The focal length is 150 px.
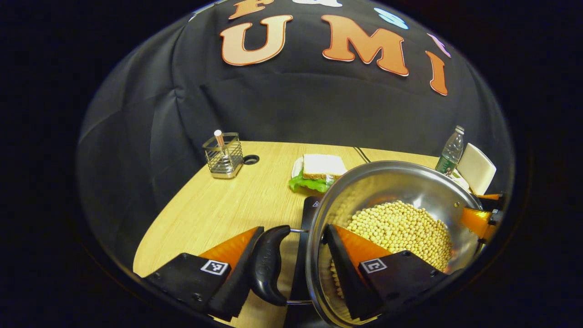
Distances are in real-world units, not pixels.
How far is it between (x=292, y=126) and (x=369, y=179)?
0.49 metres

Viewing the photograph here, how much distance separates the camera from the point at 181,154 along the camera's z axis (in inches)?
23.50

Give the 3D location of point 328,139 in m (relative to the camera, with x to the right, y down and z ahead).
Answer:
(0.169, -0.128, 0.636)

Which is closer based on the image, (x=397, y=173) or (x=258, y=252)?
(x=258, y=252)

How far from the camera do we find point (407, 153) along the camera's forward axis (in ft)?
1.86

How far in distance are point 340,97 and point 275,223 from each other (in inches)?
21.14

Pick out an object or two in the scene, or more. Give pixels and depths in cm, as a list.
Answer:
- soybeans [401, 228]: 15.1 cm

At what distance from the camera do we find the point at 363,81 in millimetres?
428

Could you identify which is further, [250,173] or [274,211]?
[250,173]

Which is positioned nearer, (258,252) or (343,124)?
(258,252)

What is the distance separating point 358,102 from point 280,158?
1.347 ft

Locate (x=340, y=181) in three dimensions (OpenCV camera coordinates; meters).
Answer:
(0.058, 0.022, 0.161)

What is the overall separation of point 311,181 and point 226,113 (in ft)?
1.73

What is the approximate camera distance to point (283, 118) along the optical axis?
58.8cm

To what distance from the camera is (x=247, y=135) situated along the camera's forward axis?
673mm

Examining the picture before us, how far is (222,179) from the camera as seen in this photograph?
1.481ft

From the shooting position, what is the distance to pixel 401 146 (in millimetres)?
553

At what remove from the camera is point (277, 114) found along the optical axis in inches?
22.71
